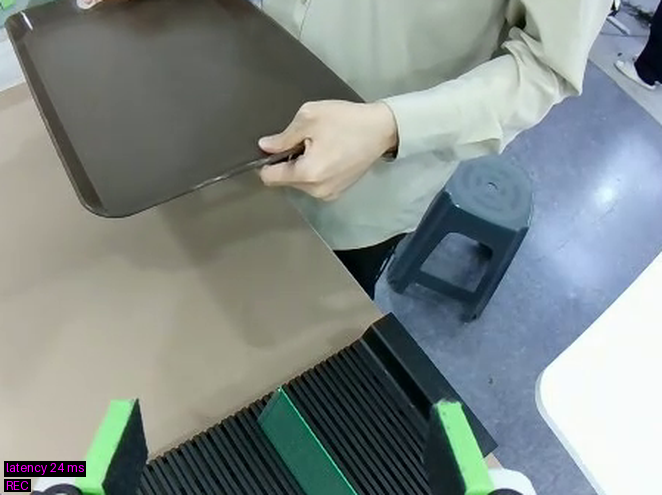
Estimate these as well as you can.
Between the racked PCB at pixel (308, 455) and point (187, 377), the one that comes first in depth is the racked PCB at pixel (308, 455).
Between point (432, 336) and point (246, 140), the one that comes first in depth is point (246, 140).
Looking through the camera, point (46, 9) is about 55.5 cm away.
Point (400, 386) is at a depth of 52.9 cm.
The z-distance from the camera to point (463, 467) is 10.5 cm.
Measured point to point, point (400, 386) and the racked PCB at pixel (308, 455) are 14.1 cm apart.
